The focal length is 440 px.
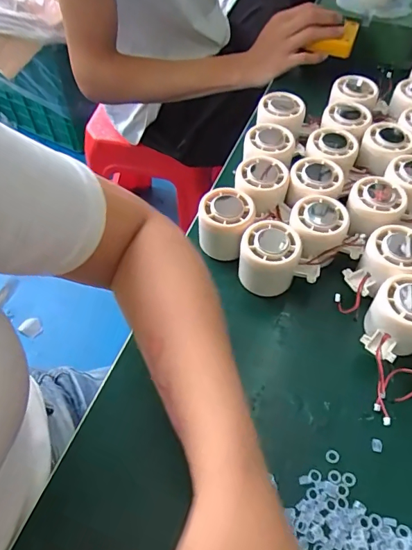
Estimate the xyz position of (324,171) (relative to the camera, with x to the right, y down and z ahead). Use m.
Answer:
(0.124, -0.108, 0.457)

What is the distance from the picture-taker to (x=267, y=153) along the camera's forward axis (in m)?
0.467

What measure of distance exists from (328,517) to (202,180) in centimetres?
80.4

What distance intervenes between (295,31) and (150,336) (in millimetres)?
500

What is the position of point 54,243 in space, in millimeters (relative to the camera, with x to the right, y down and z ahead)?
(-96, -20, 278)

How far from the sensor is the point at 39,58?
1.357 m

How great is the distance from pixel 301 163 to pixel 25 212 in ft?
0.967

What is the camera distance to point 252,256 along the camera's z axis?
395 millimetres

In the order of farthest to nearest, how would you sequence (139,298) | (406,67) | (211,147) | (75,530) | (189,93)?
1. (211,147)
2. (189,93)
3. (406,67)
4. (75,530)
5. (139,298)

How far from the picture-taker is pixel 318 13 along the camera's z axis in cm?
58.0

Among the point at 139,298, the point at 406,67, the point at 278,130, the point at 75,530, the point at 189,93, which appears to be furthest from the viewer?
the point at 189,93

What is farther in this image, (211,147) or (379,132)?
(211,147)

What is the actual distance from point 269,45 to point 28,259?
49.3cm

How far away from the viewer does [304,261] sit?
1.392 ft

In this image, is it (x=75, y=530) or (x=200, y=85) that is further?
(x=200, y=85)

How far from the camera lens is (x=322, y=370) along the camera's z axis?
0.388 metres

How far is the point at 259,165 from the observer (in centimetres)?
47.6

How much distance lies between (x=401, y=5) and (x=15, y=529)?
2.609 feet

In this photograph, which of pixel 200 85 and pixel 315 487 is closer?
pixel 315 487

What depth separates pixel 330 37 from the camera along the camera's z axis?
1.956 ft

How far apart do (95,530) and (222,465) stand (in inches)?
9.45

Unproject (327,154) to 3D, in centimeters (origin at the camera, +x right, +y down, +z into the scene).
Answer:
(13.0, -13.0, 47.1)

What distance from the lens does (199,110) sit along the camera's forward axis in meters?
0.783
